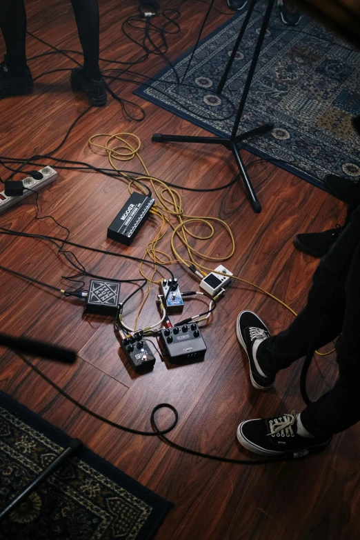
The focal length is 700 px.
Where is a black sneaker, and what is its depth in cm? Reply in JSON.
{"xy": [277, 437], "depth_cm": 188.3}
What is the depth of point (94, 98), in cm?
271.2
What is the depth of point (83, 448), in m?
1.875
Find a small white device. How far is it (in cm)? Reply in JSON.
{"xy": [216, 280], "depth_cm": 220.3}
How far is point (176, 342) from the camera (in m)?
2.056
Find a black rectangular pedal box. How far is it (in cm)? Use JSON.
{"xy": [130, 218], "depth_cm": 231.0}
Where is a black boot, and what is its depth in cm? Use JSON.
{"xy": [317, 241], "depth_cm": 236.1}
